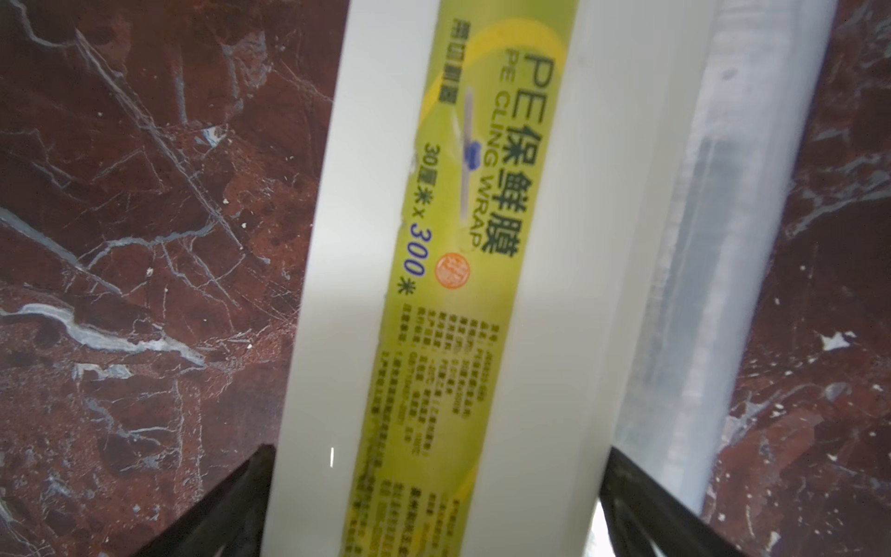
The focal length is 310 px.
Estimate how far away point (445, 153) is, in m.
0.071
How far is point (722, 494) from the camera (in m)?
0.161
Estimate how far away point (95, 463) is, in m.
0.184
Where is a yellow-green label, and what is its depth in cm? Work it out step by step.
Position in the image: (499, 41)
Edges: (392, 264), (515, 289)
Size in pixels = √((515 - 392)² + (289 - 264)²) = 126 px
Real size ≈ 2.9 cm
Distance = focal length · real size / size in pixels = 310 · 2.9 / 126 = 7.1 cm
